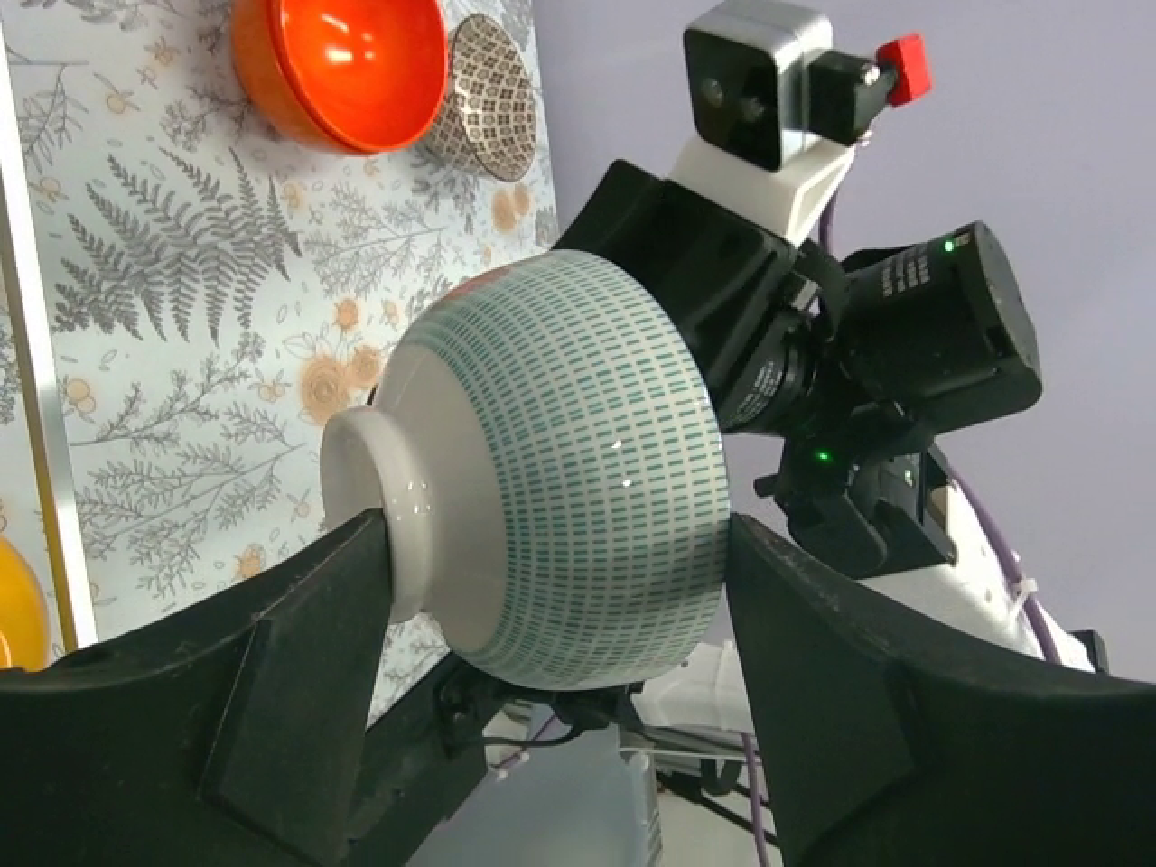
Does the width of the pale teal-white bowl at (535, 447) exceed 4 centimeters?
yep
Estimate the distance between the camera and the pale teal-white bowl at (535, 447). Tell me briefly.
The pale teal-white bowl at (535, 447) sits about 13 centimeters away.
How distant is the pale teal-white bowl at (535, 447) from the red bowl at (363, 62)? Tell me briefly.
Just about 37 centimeters.
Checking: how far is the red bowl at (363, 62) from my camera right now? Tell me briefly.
I'd say 41 centimeters.
